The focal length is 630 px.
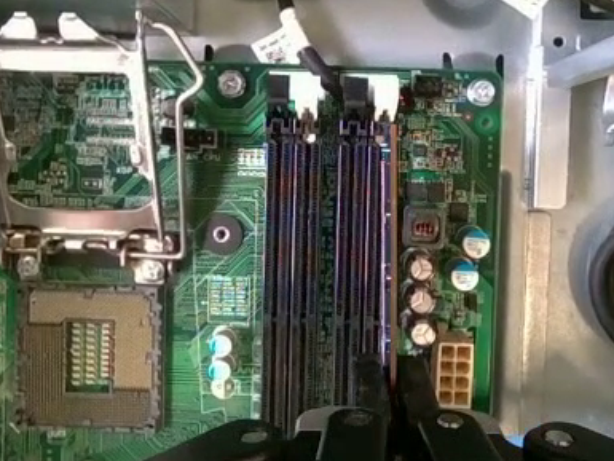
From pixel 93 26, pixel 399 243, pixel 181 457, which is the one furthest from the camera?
pixel 399 243

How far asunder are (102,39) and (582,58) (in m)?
0.120

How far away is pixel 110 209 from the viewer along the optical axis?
0.180 m

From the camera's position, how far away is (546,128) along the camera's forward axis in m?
0.182

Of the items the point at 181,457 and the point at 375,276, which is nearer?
the point at 181,457

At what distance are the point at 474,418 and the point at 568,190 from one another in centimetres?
9.9

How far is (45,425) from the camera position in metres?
0.193

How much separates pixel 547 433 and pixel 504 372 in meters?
0.093

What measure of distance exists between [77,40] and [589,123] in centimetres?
14.9

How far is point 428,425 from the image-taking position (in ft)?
0.387

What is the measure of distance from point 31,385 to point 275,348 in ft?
0.238

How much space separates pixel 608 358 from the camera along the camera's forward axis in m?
0.197

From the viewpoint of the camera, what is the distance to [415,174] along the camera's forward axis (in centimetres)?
17.9

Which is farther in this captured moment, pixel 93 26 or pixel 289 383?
pixel 289 383

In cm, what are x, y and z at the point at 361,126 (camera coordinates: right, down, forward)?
(1.5, -2.8, 17.0)

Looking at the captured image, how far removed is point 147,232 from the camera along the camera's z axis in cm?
18.2

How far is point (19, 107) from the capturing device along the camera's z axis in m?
0.183

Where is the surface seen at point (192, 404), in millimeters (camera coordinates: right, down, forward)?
(-33, 51, 191)

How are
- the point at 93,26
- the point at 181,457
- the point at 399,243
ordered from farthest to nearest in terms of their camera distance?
1. the point at 399,243
2. the point at 93,26
3. the point at 181,457

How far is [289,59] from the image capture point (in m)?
0.181

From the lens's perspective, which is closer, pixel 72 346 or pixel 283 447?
pixel 283 447

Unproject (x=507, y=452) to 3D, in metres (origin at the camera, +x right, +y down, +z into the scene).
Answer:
(0.034, 0.037, 0.106)

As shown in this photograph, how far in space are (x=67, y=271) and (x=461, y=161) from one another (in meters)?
0.118
